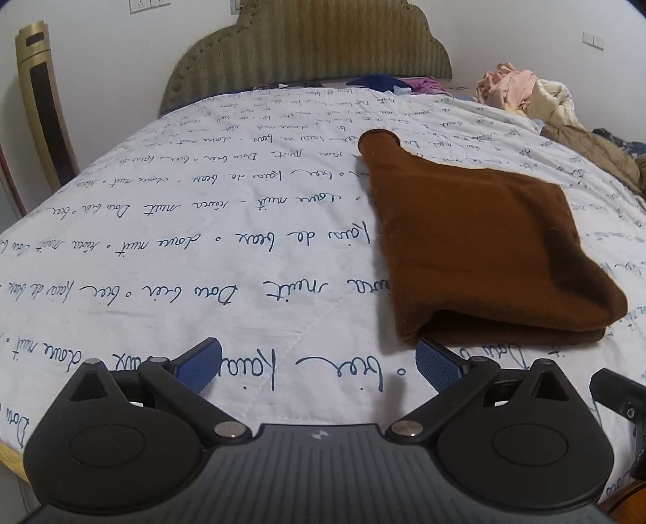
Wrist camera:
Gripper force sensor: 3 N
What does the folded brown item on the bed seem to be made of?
It seems to be made of soft fabric.

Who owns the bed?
Can't tell from the photo.

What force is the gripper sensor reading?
The gripper force sensor reads 3 N.

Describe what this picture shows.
A black gripper is in front of a bed with a white cover printed with dark handwriting, on which a folded brown cloth lies, with a padded headboard and some piled clothes or fabric behind.

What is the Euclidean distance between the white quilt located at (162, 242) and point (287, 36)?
About 135.2cm, straight-line.

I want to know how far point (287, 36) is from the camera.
Maybe 110.3cm.

